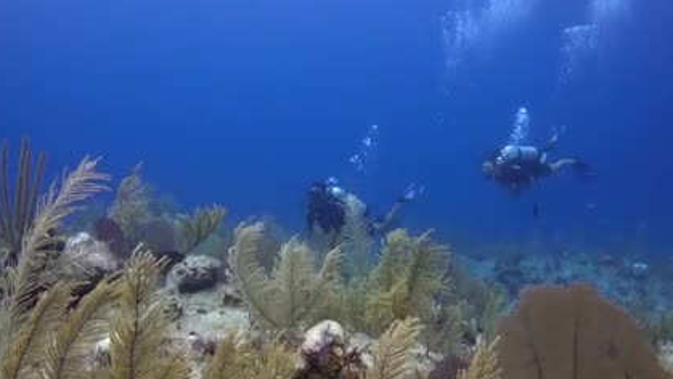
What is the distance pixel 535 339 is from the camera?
290 cm

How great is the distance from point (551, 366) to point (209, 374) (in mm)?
1939

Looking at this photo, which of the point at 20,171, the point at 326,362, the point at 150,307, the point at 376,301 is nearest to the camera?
the point at 150,307

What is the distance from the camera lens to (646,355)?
9.03 feet

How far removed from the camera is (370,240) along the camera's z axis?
333 inches

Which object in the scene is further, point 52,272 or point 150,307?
point 52,272

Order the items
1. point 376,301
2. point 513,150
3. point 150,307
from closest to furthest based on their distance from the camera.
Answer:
point 150,307
point 376,301
point 513,150

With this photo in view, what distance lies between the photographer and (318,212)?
1092 cm

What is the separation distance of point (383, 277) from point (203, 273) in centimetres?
294

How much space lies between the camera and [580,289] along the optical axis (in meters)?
2.86

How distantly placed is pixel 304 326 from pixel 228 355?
2826mm

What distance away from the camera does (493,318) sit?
25.2ft

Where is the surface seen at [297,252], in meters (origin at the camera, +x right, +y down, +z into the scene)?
(-0.37, 0.62, 5.08)

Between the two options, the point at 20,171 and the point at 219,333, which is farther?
the point at 20,171

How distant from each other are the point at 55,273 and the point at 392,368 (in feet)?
12.5

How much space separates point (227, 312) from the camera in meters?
6.71

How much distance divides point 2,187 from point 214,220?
10.1 feet

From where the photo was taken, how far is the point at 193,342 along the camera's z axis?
207 inches

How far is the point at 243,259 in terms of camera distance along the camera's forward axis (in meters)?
5.10

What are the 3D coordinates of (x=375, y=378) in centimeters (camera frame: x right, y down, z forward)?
(18, 86, 234)

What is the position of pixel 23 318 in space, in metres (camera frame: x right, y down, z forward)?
(-2.70, 1.13, 4.64)

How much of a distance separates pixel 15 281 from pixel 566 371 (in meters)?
3.60

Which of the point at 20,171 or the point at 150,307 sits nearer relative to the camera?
the point at 150,307
